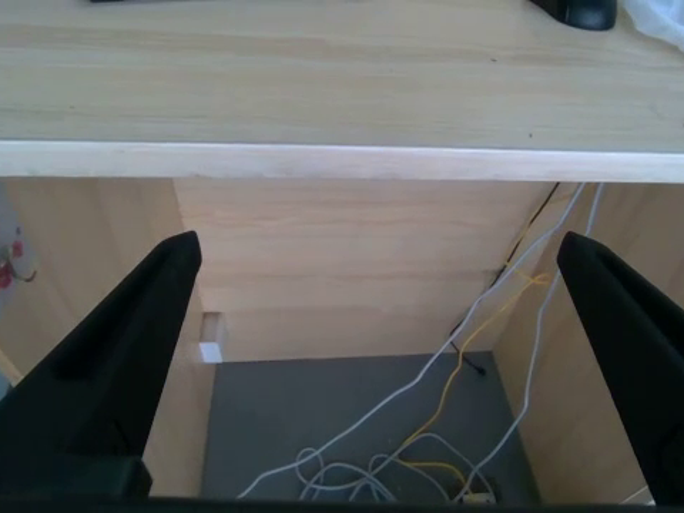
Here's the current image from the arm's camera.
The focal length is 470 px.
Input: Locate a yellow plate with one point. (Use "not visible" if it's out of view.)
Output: not visible
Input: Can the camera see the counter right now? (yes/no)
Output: yes
